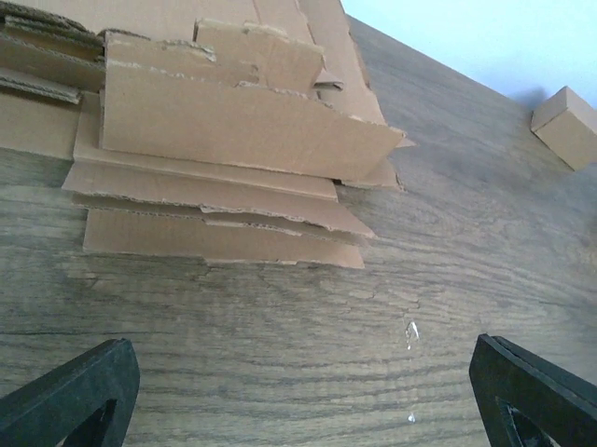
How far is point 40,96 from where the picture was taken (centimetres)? Around 21.7 centimetres.
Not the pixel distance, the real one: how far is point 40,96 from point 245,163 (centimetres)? I'd say 12.8 centimetres.
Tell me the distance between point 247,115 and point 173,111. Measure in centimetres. About 3.9 centimetres apart.
